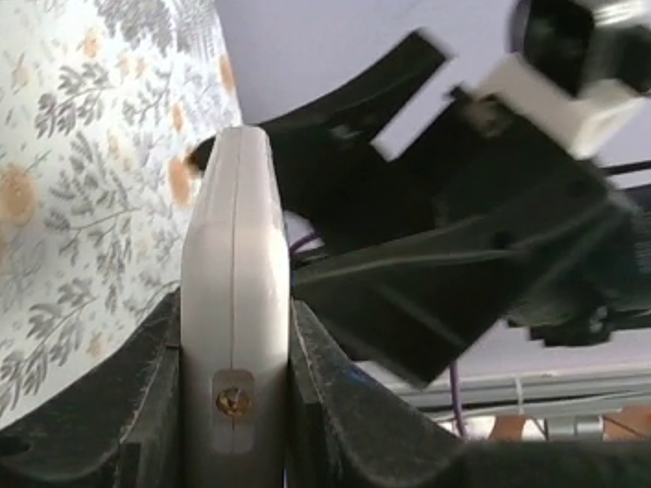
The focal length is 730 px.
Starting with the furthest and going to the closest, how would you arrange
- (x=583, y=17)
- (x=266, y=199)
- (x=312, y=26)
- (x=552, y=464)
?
1. (x=312, y=26)
2. (x=583, y=17)
3. (x=266, y=199)
4. (x=552, y=464)

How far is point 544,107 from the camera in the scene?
30.0 centimetres

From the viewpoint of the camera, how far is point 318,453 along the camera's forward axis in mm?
84

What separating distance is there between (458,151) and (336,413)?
0.794 feet

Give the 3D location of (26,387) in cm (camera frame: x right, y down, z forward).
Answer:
(-13.5, 6.5, 31.5)

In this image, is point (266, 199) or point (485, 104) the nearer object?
point (266, 199)

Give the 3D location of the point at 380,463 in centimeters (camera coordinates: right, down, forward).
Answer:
(0.5, 2.0, 6.9)

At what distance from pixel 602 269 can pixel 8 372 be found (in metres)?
0.27

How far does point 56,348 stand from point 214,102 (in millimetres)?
373

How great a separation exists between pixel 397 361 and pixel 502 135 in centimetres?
10.2

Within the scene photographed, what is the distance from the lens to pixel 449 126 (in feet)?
1.06

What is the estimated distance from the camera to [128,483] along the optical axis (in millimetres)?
73

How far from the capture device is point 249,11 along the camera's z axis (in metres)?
0.77

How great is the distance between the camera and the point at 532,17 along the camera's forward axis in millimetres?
299

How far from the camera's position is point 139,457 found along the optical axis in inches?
2.98

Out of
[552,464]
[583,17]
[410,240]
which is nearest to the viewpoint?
[552,464]

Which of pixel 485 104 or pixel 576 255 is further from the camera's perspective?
pixel 485 104

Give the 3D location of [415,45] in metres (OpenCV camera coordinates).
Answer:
(0.039, -0.087, 0.319)

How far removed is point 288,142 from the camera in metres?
0.30

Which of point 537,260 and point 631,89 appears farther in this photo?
point 631,89

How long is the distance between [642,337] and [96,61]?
697 mm

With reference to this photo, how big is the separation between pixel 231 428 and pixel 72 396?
0.097 feet

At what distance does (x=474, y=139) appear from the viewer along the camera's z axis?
1.028 feet
